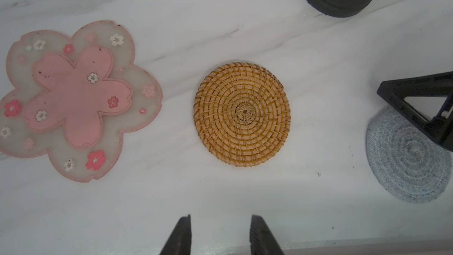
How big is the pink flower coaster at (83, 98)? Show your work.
Real size ≈ 14.8 cm
Edge pixels: (6, 67), (149, 123)
Size in the image = √((149 - 6)² + (123 - 67)²) = 154 px
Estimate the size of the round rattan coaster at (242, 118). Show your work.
Real size ≈ 10.7 cm
Edge pixels: (225, 65), (258, 163)
Size in the image = √((258 - 225)² + (163 - 65)²) = 103 px
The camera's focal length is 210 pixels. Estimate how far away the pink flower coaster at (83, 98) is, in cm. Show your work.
Distance from the camera = focal length × real size / size in the image = 210 × 14.8 / 154 = 20.2 cm
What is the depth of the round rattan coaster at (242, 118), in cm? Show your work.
Distance from the camera = focal length × real size / size in the image = 210 × 10.7 / 103 = 21.8 cm
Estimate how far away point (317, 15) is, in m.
0.275
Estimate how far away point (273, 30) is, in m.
0.261
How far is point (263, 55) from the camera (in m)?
0.252
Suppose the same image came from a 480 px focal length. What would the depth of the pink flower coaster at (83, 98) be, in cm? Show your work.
Distance from the camera = focal length × real size / size in the image = 480 × 14.8 / 154 = 46.1 cm
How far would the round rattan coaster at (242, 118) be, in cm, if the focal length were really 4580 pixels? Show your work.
Distance from the camera = focal length × real size / size in the image = 4580 × 10.7 / 103 = 475.8 cm
